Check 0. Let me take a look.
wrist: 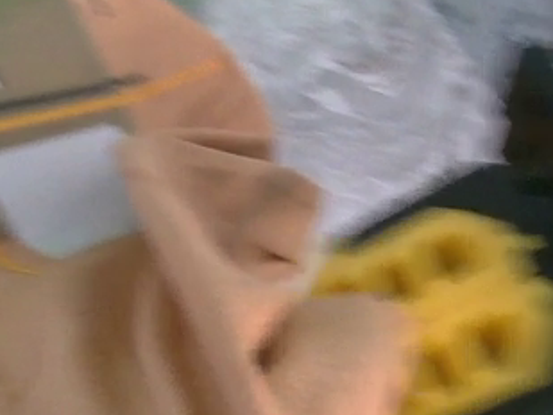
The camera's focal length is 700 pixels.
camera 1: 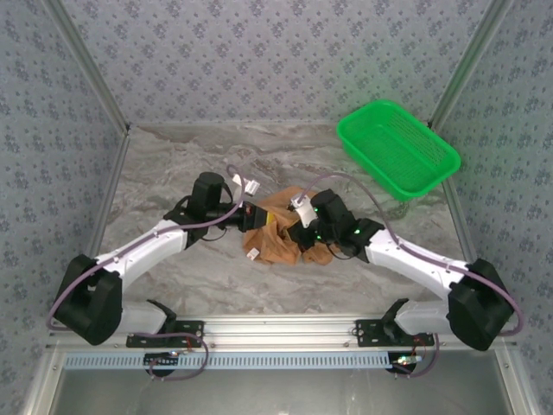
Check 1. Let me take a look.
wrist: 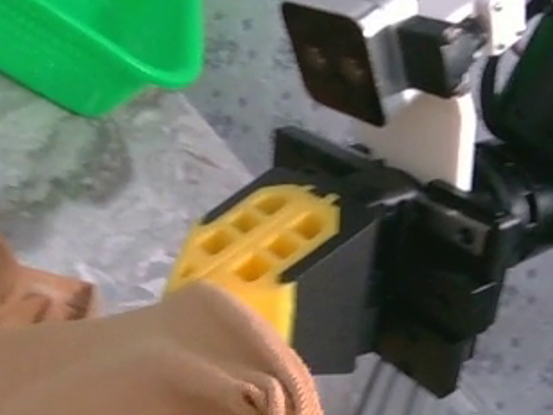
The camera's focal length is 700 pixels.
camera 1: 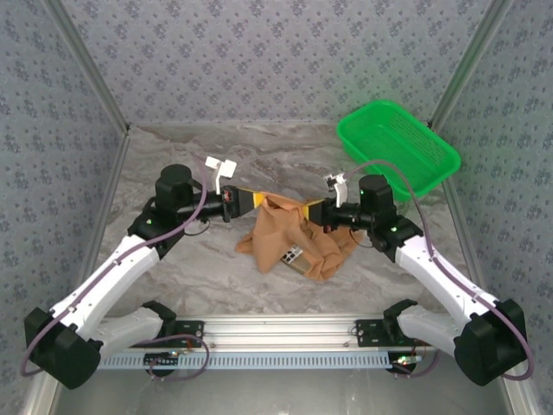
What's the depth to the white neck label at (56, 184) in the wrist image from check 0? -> about 22.6 centimetres
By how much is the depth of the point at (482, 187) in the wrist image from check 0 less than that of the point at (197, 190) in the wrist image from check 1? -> 51.6 centimetres
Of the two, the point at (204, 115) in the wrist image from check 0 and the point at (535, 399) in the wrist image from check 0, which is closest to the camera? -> the point at (535, 399) in the wrist image from check 0
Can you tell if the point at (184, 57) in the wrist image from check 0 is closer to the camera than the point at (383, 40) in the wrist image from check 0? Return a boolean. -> true
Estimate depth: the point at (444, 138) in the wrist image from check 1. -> about 23.2 centimetres
